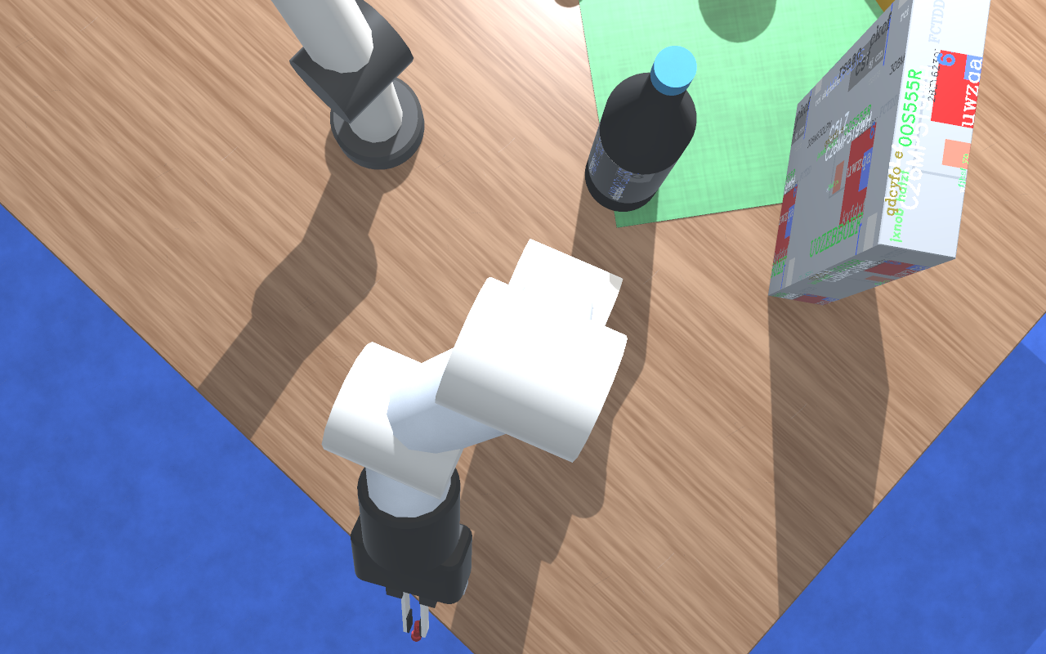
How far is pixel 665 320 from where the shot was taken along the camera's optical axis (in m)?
0.960

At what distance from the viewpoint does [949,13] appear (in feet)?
2.282

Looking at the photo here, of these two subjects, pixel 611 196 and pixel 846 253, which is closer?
pixel 846 253

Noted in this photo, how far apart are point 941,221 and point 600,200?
35.5 cm

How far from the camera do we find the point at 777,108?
981 millimetres

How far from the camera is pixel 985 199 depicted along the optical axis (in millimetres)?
978

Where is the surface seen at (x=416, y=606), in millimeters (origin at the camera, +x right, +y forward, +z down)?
(-193, 1742, 504)

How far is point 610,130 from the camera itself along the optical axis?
2.553 feet

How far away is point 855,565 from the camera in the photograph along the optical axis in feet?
5.789

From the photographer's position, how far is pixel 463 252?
3.157ft

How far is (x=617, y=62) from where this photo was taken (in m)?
0.982

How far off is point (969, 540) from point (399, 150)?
54.36 inches

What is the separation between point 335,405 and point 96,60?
579 mm

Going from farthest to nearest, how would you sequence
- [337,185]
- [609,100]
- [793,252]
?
[337,185] → [793,252] → [609,100]

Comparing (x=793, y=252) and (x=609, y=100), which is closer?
(x=609, y=100)

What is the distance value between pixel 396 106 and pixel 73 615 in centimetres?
130.2

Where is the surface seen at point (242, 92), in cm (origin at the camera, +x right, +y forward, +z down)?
(-28.3, 97.3, -23.6)
